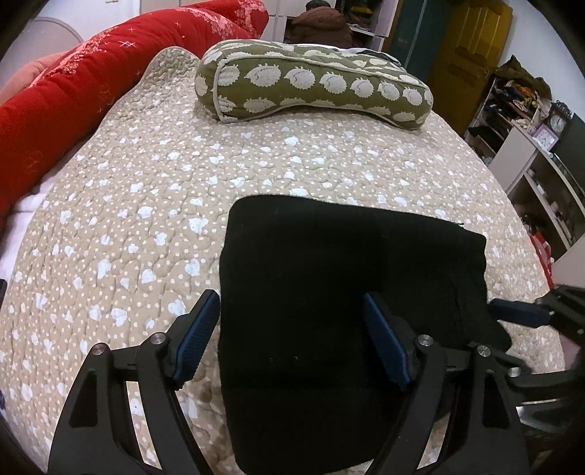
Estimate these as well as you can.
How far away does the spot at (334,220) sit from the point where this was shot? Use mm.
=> Its depth is about 117 millimetres.
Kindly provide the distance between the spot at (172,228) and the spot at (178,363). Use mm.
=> roughly 128 millimetres
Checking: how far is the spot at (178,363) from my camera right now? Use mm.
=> 62 millimetres from the camera.
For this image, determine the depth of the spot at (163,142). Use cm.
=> 24.0 centimetres.
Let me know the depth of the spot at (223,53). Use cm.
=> Maybe 21.1 centimetres.
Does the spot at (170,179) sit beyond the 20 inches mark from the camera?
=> no
